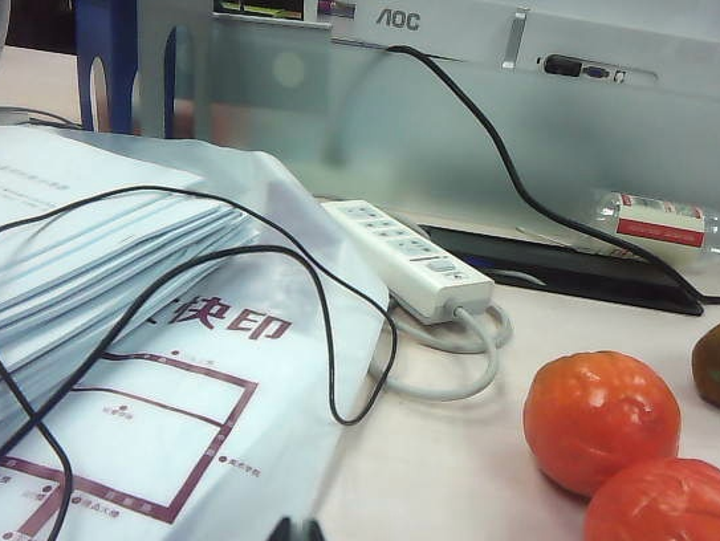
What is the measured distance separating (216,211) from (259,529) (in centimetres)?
21.3

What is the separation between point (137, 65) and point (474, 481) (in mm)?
420

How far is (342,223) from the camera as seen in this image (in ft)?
1.77

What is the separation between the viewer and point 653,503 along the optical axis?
0.785 ft

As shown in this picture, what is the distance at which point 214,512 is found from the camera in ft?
0.86

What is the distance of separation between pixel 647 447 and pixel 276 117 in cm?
50.5

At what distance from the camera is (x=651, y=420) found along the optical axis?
0.951 ft

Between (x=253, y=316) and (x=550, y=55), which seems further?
(x=550, y=55)

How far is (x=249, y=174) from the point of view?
499 millimetres

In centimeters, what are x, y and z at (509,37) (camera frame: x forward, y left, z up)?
(76.4, -18.7, 29.0)

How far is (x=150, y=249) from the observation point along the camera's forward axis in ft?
1.16

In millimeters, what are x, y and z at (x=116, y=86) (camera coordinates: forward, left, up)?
(506, 202, 152)

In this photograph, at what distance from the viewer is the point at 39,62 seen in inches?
40.99

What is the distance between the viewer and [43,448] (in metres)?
0.27

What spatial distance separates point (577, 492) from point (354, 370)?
137 mm

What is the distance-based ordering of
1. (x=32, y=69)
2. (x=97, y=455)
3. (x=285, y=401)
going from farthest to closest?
(x=32, y=69), (x=285, y=401), (x=97, y=455)

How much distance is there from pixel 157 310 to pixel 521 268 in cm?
34.2

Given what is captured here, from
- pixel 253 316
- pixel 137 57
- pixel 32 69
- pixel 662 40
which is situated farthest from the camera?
pixel 32 69

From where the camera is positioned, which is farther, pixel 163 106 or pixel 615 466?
pixel 163 106

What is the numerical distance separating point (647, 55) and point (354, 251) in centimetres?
49.3

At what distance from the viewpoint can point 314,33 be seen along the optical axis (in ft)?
2.02

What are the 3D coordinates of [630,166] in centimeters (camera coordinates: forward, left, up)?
(63.1, -28.0, 10.8)

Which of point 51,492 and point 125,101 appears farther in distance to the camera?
point 125,101
